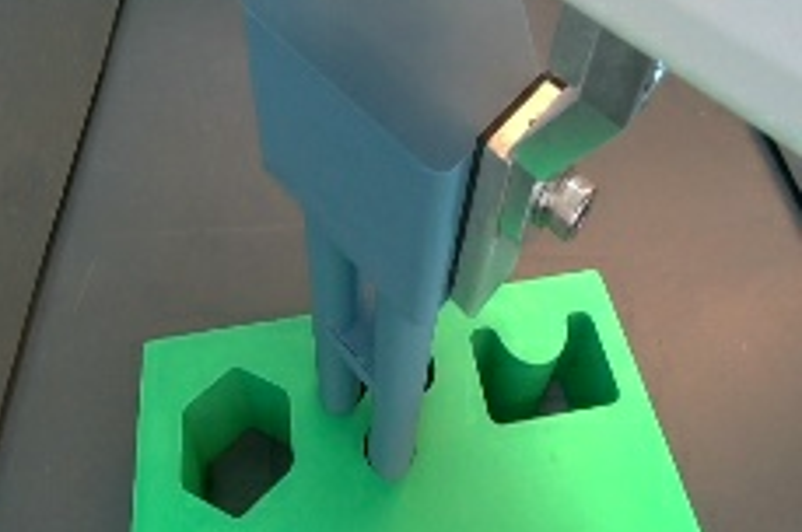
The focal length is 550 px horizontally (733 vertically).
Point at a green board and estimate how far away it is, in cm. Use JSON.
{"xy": [541, 491], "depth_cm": 22.9}
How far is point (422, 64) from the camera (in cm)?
13.5
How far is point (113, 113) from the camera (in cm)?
41.0
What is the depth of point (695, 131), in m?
0.398
